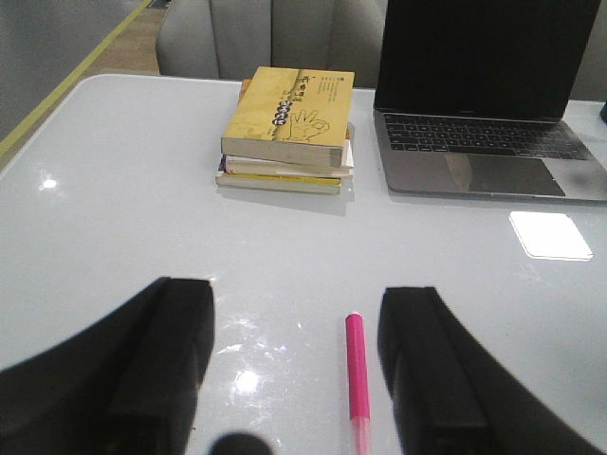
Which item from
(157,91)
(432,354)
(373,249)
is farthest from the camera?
(157,91)

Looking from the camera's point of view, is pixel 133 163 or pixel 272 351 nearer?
pixel 272 351

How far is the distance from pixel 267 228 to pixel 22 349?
25.3 centimetres

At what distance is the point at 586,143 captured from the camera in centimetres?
71.2

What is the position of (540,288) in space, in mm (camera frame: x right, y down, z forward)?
(239, 84, 476)

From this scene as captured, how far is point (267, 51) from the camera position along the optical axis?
1.07 metres

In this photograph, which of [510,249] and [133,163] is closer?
[510,249]

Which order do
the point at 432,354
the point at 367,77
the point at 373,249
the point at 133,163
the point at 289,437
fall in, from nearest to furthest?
the point at 432,354
the point at 289,437
the point at 373,249
the point at 133,163
the point at 367,77

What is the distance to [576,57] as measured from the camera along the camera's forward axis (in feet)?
2.29

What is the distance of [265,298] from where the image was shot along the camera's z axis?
1.465 feet

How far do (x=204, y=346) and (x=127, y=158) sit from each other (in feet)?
1.84

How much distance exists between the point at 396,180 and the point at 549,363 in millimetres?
268

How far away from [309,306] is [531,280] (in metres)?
0.23

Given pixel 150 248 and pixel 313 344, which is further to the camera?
pixel 150 248

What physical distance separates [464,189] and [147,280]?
0.39 metres

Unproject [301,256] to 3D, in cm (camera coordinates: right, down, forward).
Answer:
(-0.3, 5.3, 49.3)

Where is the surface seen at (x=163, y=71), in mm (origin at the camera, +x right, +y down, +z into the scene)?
(-285, -273, 947)

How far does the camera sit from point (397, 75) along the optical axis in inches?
28.07

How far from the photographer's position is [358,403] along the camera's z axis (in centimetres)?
35.8

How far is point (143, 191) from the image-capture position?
56.4cm

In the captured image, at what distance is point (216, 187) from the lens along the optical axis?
22.71 inches

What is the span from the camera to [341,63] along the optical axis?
3.343ft

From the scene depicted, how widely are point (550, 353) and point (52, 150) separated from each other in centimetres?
62.1
